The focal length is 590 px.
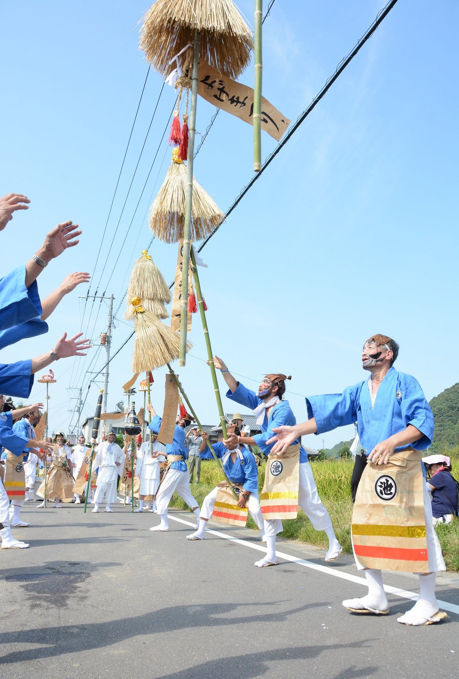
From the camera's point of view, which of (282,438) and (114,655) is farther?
(282,438)

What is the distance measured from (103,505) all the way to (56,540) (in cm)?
935

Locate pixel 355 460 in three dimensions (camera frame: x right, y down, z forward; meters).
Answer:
(1.97, 1.89, 9.20)

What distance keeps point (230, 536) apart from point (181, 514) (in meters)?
4.18

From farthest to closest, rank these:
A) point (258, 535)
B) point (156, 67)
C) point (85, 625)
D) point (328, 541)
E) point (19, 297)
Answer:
1. point (258, 535)
2. point (328, 541)
3. point (156, 67)
4. point (85, 625)
5. point (19, 297)

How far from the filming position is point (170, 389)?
7617 mm

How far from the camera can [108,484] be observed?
47.9ft

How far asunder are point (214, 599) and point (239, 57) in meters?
4.04

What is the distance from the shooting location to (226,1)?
408cm

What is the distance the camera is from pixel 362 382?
443cm

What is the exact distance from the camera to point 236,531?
9.47 m

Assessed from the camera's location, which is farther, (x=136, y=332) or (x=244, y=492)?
(x=136, y=332)

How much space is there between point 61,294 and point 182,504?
11.9 meters

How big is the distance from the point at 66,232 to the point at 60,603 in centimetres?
276

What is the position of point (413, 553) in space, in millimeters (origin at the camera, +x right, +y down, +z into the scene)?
(1182, 1373, 3770)

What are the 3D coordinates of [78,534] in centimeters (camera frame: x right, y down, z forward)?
(-233, 300, 905)

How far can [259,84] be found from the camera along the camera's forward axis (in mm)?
3188

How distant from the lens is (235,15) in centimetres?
408

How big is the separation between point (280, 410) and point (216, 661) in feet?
11.7

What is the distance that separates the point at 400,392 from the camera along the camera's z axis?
408 cm

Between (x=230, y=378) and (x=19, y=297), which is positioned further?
(x=230, y=378)

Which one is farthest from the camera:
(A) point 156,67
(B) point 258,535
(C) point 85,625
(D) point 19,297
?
(B) point 258,535

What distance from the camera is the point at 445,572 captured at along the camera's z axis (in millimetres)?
5520
